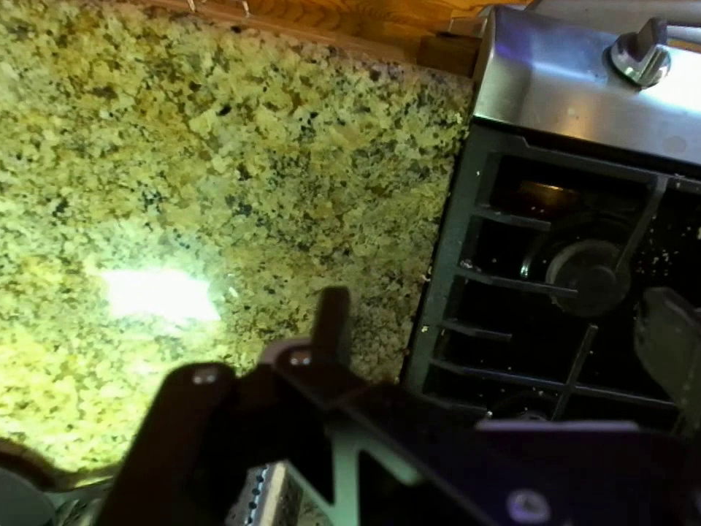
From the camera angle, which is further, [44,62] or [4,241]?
[4,241]

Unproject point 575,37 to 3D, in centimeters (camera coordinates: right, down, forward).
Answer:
(19.2, -19.3, 44.2)

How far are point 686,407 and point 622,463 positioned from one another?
0.214ft

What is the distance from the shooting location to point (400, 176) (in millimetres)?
490

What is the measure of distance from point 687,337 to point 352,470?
92 millimetres

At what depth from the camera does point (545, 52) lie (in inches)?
16.97

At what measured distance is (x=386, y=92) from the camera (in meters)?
0.462

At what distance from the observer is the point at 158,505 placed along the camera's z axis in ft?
0.249

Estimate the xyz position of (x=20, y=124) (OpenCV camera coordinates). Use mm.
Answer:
(-298, -126, 517)

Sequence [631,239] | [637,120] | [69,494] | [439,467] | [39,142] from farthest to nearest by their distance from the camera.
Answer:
[69,494] > [39,142] > [631,239] > [637,120] > [439,467]

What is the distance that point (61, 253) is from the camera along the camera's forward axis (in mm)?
567

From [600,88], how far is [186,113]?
0.356 m

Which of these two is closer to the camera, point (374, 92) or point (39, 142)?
point (374, 92)

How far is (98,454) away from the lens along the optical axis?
0.670 m

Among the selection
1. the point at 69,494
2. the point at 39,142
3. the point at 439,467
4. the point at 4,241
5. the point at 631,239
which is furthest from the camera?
the point at 69,494

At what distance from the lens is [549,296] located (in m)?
0.511

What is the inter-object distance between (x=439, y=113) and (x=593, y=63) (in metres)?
0.132

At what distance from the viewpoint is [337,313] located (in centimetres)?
14.2

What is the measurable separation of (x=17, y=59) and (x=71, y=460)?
457mm

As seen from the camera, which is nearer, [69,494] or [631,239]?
[631,239]

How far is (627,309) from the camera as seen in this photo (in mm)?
514

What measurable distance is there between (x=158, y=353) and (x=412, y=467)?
0.570 m

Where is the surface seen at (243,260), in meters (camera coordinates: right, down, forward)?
(-0.105, -0.003, 0.545)
